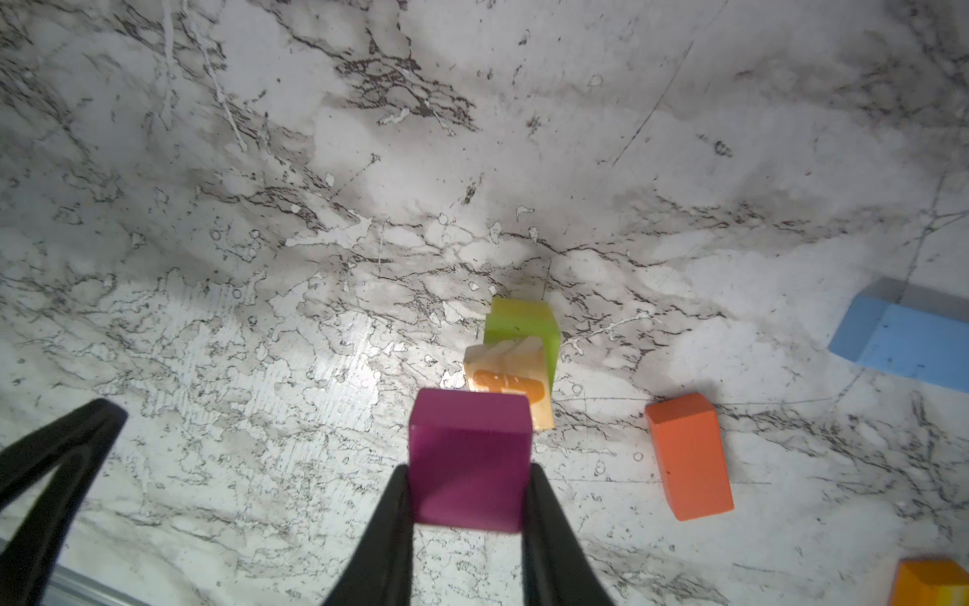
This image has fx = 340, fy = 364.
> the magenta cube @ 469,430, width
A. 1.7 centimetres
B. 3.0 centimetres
B. 3.0 centimetres
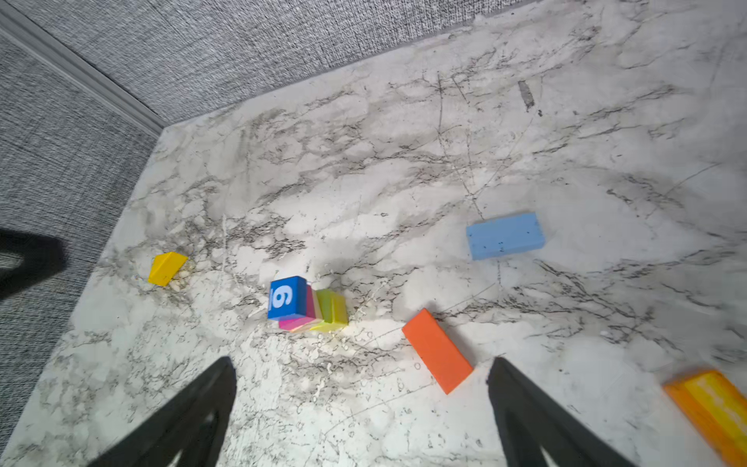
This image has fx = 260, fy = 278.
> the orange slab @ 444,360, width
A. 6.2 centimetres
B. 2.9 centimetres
B. 2.9 centimetres
